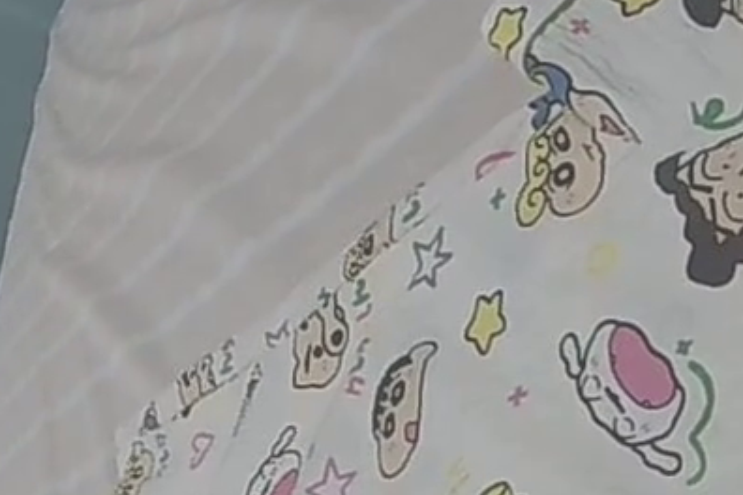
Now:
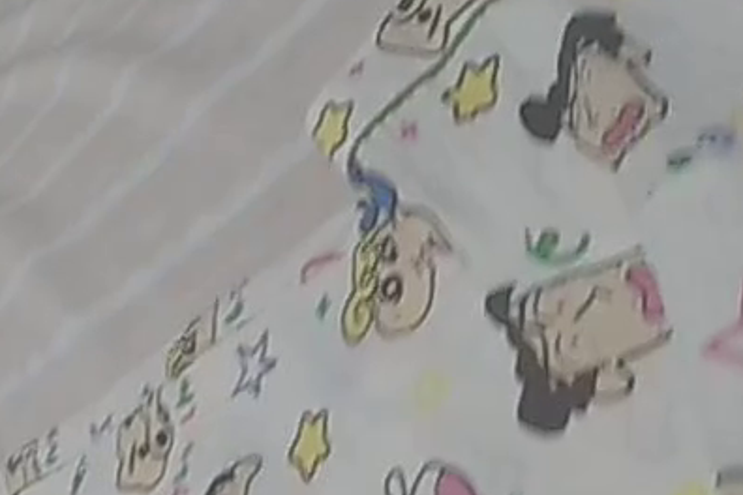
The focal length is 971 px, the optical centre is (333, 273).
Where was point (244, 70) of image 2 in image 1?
[414, 3]
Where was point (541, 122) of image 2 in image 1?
[703, 9]
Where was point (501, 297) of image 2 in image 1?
[670, 165]
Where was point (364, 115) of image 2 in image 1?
[537, 17]
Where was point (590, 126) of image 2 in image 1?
out of view
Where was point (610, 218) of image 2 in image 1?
out of view
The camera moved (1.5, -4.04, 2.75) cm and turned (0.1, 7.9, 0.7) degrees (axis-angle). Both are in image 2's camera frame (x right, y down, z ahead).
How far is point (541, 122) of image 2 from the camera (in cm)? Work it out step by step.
Match in image 1: (703, 9)
Lens distortion: too large to triangulate
Depth ~ 27.4 cm
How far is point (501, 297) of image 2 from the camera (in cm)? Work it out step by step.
Match in image 1: (670, 165)
Lens distortion: too large to triangulate
Depth ~ 27.2 cm
